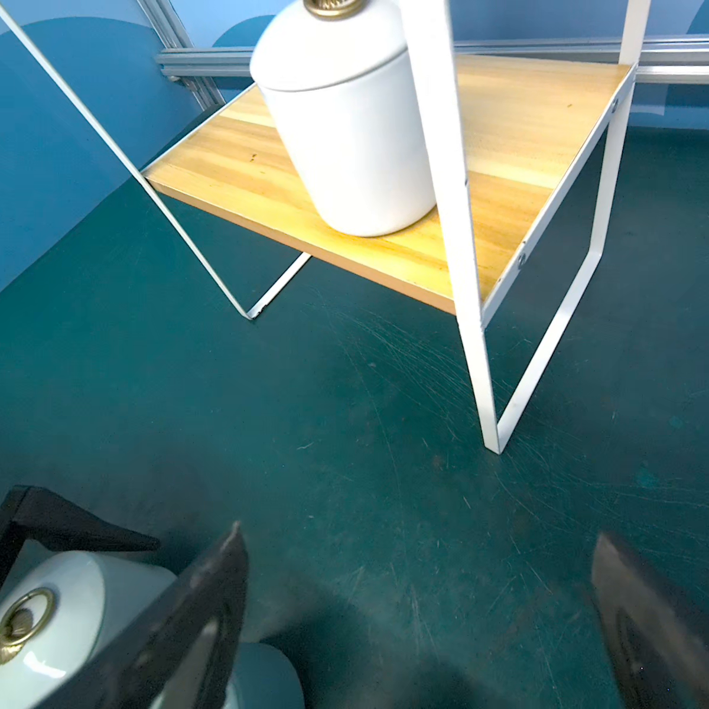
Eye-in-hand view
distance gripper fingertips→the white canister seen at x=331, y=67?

0.158 metres

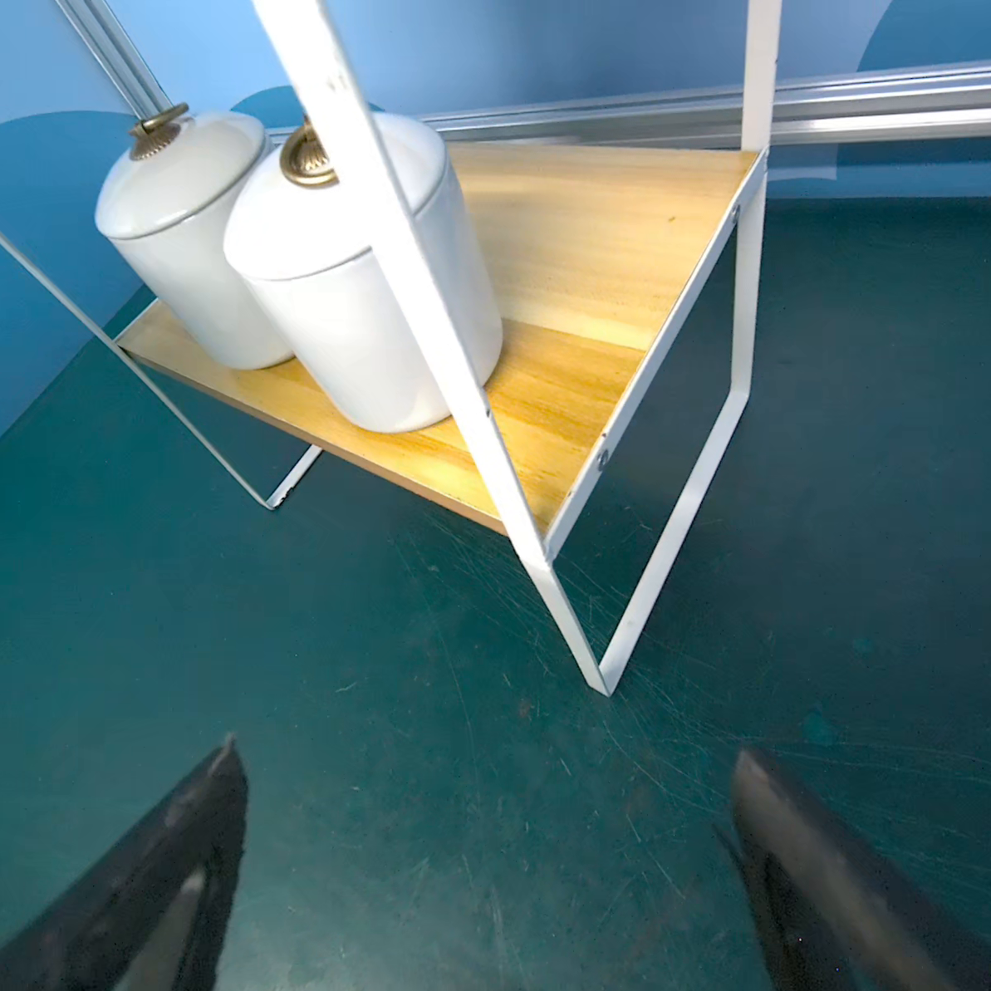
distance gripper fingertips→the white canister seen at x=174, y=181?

0.223 metres

